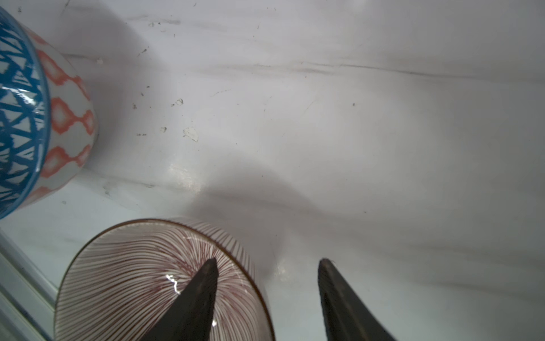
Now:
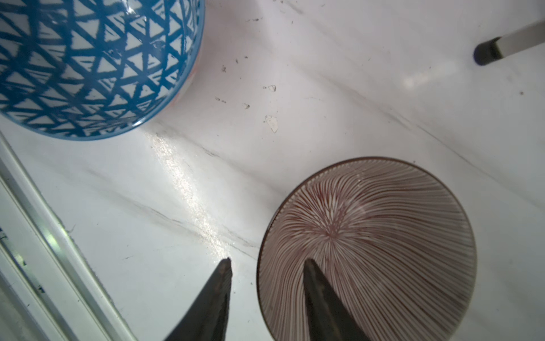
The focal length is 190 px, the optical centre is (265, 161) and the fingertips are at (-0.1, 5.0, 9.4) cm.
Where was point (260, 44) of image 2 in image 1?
[155, 69]
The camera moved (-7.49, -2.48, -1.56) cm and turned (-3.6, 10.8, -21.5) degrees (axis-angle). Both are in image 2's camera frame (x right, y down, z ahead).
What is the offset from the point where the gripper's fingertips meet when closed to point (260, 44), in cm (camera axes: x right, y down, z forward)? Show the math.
In image 1: (155, 69)
Lens distortion: small
With the camera's turn undone = (155, 69) rotated by (3.6, -10.8, 21.5) degrees = (149, -6)
Disparity in x = 149 − 260 = -111 px
Pixels from centre = 149 − 265 = -116 px
Depth = (focal length × move right − pixels from centre × move ahead) / disparity = (190 × (-7.49) − (-116) × (-1.56)) / (-111) = (-1423.1 − 180.96) / (-111) = -1604.06 / (-111) = 14.5 cm
Right of the camera ≈ -0.3 cm
Down from the camera ≈ -8.4 cm
From the fingertips = (right, down, depth) − fingertips = (-0.3, -8.4, 14.5) − (-0.1, 5.0, 9.4) = (-0.2, -13.4, 5.1) cm
Between the fingers? no
